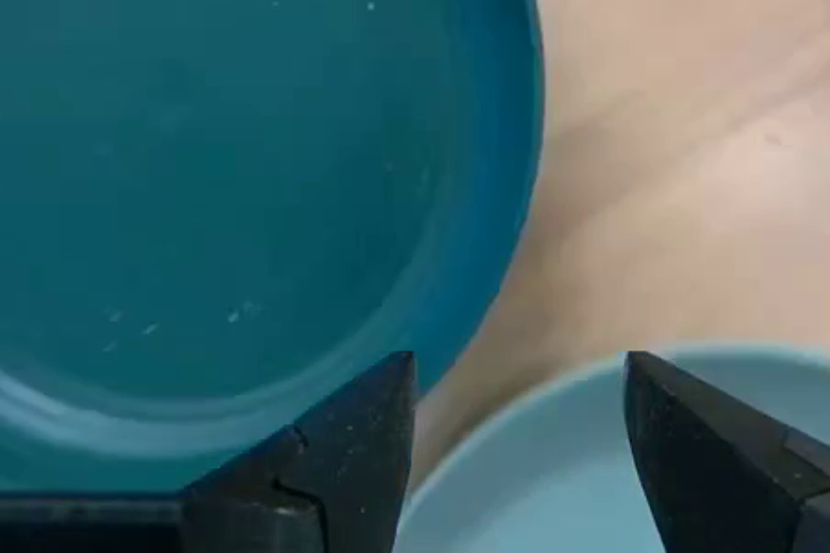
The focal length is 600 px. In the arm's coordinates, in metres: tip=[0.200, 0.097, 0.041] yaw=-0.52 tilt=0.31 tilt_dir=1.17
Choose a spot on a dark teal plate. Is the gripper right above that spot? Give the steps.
Dark teal plate: at (210, 124)
Where the gripper would land: (519, 334)
Gap right in the picture ~ -0.083 m
Gap up in the picture ~ 0.057 m
Picture right, in the arm's axes = (cos(yaw), sin(yaw)) = (cos(-0.52), sin(-0.52)) = (0.868, -0.497)
Picture up, in the arm's axes = (-sin(yaw), cos(yaw)) = (0.497, 0.868)
Move = gap right * picture right + gap up * picture up = -0.083 * (0.868, -0.497) + 0.057 * (0.497, 0.868) = (-0.044, 0.091) m
Target = tip + move = (0.200, 0.097) + (-0.044, 0.091) = (0.156, 0.188) m
Distance to move = sqrt((-0.044)**2 + 0.091**2) = 0.101 m
Lined up (within 0.02 m)? 0.101 >= 0.02, so no
